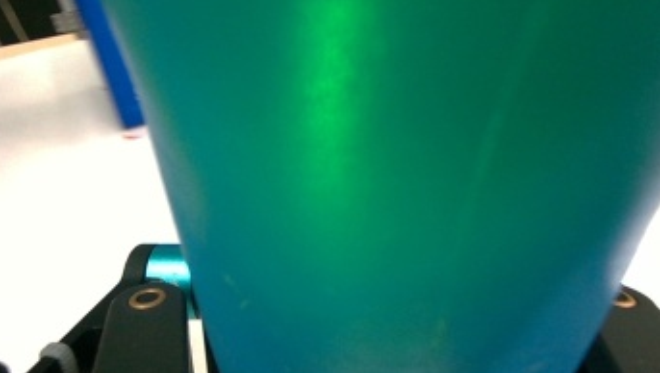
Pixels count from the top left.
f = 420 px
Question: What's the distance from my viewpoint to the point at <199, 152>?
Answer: about 46 mm

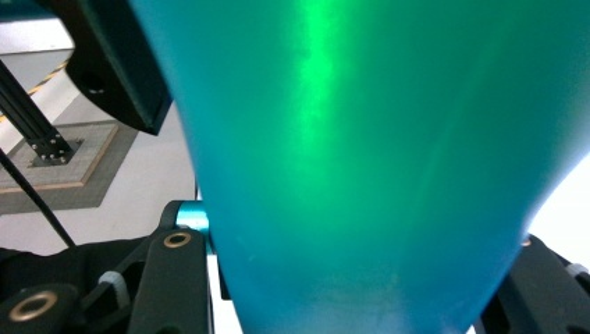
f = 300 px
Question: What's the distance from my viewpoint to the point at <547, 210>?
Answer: about 251 mm

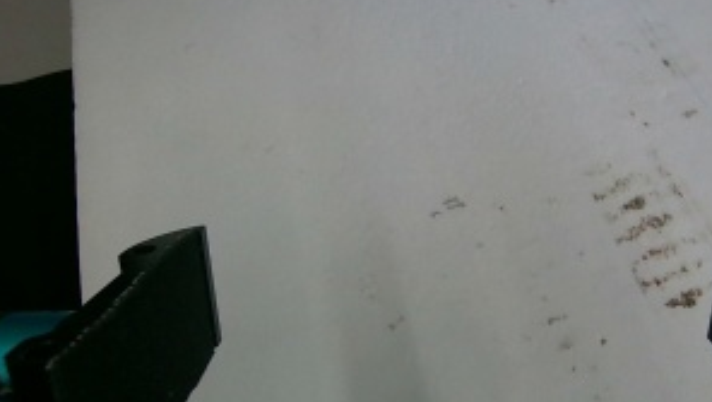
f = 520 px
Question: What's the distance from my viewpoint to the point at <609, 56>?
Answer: about 257 mm

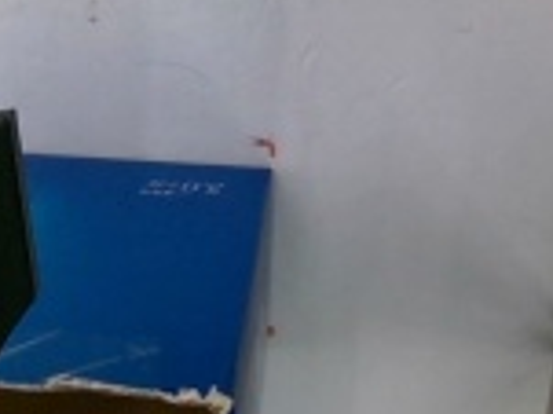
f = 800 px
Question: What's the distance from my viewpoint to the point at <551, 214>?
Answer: about 368 mm

